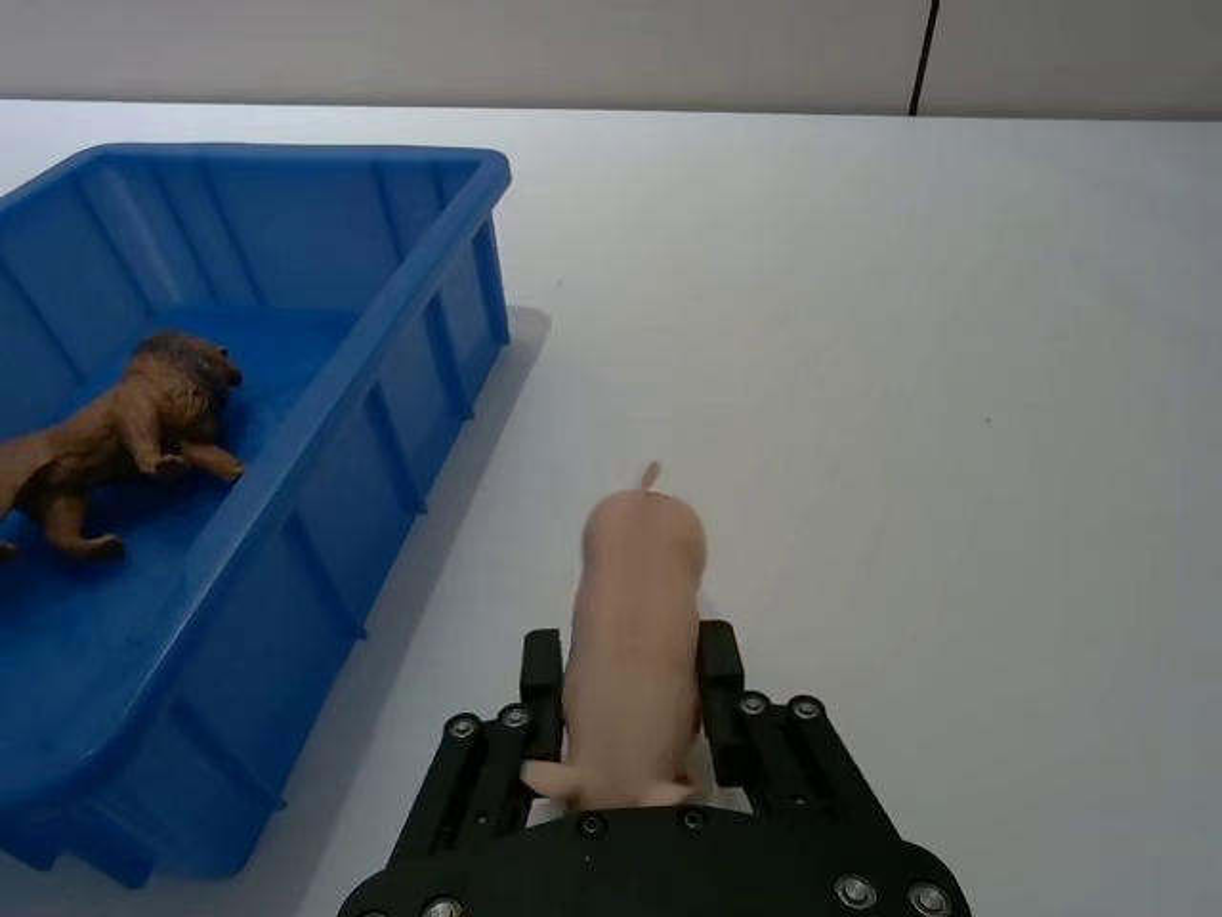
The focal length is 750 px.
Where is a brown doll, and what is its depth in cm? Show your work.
Position in the image: (149, 428)
Edges: (35, 521), (240, 374)
Span in pixels = √((240 - 35)² + (521 - 374)²) = 252 px
Physical span ≈ 8.2 cm
Distance = focal length × physical span / span in pixels = 750 × 8.2 / 252 = 24.4 cm
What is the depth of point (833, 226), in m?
0.366
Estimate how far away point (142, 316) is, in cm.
32.2
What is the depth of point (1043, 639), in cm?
20.2
